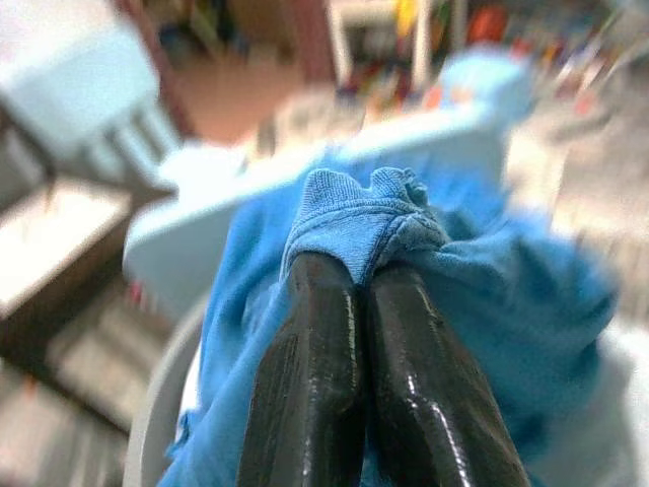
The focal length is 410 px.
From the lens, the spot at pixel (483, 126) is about thirty-eight centimetres away.
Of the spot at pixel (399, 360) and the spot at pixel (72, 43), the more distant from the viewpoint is the spot at pixel (72, 43).
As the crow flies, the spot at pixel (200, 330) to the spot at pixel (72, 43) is ninety-eight centimetres.
